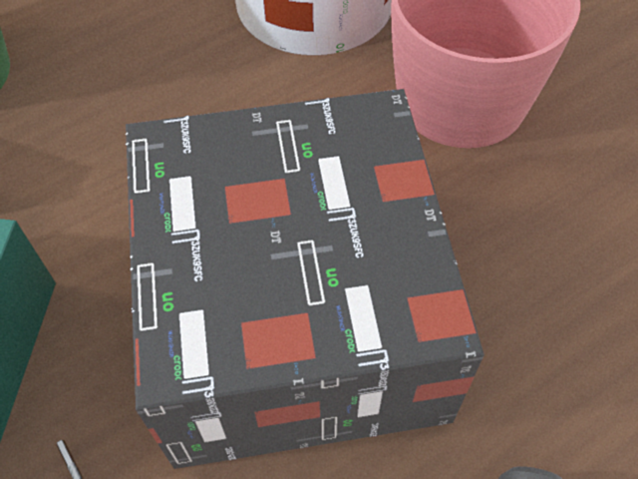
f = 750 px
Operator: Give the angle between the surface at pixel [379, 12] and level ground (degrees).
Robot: 89 deg
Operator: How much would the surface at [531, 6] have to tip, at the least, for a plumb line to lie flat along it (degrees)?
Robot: 6 deg
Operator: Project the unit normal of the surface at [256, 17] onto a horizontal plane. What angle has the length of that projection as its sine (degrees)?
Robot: 89 deg
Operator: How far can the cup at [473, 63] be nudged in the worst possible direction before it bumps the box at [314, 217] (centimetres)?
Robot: 2.8 cm
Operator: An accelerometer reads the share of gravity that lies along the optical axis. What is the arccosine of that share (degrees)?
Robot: 32 deg
